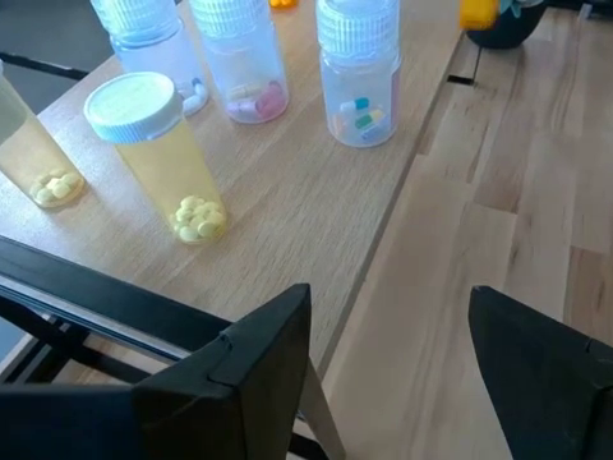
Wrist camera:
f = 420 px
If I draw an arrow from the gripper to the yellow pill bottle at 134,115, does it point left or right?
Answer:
left
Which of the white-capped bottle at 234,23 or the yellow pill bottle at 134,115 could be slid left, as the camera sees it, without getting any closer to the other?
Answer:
the yellow pill bottle
